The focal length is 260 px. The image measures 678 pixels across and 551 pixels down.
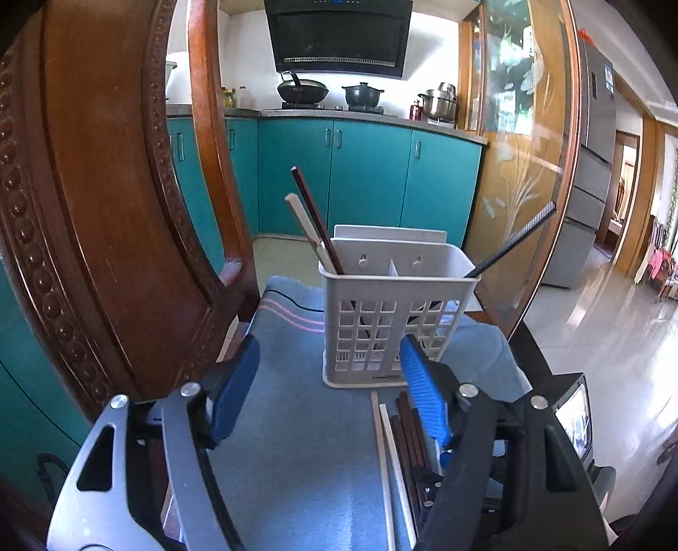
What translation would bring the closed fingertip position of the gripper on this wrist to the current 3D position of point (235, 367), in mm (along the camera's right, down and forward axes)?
(-34, 0, -42)

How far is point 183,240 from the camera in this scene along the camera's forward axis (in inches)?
7.81

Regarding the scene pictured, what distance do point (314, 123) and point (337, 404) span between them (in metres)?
1.330

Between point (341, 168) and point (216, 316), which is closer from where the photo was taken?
point (216, 316)

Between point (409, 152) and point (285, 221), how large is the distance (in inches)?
31.81

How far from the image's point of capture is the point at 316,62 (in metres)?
1.324

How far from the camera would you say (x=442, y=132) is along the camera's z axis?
1.142 metres

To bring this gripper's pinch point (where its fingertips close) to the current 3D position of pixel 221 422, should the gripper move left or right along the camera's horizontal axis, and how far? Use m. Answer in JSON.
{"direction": "left", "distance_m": 0.032}

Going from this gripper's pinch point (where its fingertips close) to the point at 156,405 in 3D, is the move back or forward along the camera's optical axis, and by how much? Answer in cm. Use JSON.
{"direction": "back", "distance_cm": 6.5}

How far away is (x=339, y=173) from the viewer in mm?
1334

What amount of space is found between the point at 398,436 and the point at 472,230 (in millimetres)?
1438

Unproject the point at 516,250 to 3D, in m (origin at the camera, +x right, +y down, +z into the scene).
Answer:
(0.797, -0.098, 0.894)

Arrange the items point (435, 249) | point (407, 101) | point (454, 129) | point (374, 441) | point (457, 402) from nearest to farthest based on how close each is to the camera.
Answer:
point (457, 402) < point (374, 441) < point (435, 249) < point (454, 129) < point (407, 101)

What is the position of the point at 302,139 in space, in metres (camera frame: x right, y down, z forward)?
(-0.137, -0.716, 1.255)

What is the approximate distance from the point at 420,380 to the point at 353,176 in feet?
4.500

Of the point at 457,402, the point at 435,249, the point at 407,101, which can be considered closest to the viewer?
the point at 457,402

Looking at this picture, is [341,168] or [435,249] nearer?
[435,249]

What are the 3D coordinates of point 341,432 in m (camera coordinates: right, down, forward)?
(0.013, 0.160, 0.227)

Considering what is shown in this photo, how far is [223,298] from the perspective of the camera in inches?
10.33

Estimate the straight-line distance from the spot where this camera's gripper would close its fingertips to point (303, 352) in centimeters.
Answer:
20.0

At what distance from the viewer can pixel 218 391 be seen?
0.240ft

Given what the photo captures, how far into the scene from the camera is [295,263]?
134.2 centimetres

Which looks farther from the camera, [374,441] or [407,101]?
[407,101]

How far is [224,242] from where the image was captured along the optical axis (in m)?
0.317

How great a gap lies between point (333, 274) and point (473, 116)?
1.781m

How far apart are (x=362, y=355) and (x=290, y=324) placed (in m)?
0.127

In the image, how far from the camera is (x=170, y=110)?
561 millimetres
